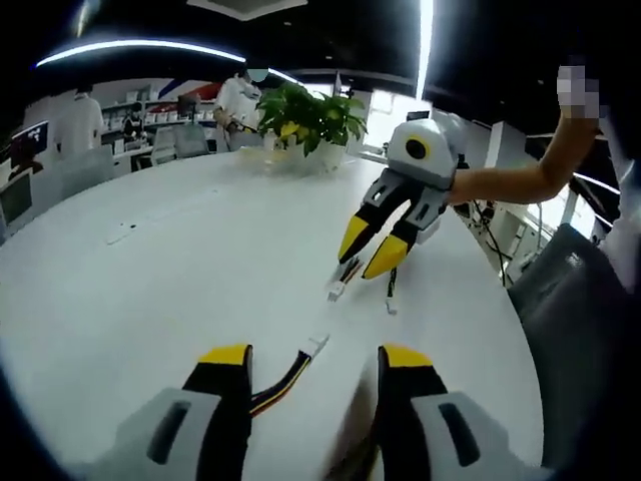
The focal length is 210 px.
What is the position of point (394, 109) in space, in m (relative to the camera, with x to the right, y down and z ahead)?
(1.980, -3.621, 4.405)

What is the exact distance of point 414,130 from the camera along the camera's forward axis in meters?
0.17

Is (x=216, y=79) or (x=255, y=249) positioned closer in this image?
(x=255, y=249)

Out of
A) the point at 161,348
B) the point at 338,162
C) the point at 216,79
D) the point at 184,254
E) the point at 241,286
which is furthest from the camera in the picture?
the point at 216,79

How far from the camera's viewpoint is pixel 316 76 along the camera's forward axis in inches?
177.34

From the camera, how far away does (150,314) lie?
131mm

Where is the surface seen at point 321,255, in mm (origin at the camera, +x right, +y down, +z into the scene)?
(3, 8, 255)

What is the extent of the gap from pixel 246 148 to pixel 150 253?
56.2 cm

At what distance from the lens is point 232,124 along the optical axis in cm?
103.3

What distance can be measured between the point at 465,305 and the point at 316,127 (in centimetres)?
59.5

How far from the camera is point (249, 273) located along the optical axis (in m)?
0.21

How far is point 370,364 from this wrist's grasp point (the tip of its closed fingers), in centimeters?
5.4

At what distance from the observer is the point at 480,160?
395.5 centimetres

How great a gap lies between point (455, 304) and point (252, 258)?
241 mm

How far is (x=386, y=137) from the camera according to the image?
15.617 feet

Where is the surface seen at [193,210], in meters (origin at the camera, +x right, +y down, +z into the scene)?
(-0.214, -0.064, 0.313)

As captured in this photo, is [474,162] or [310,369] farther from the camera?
[474,162]

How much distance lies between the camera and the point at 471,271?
27.9 centimetres

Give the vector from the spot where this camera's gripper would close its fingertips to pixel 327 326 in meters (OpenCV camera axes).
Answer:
(0.009, 0.013, 0.039)

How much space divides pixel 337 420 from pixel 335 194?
0.46 metres

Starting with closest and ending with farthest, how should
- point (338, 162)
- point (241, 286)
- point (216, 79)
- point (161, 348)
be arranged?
point (161, 348) < point (241, 286) < point (338, 162) < point (216, 79)

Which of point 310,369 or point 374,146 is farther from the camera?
point 374,146

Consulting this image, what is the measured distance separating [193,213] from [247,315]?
23.5 centimetres

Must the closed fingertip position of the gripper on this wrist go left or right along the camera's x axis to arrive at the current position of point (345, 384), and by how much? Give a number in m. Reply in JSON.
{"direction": "right", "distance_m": 0.020}

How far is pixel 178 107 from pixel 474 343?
14.959 ft

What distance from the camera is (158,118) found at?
10.918 ft

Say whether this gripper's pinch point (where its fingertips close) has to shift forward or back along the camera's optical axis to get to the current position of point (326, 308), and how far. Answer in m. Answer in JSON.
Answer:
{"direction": "forward", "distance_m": 0.057}
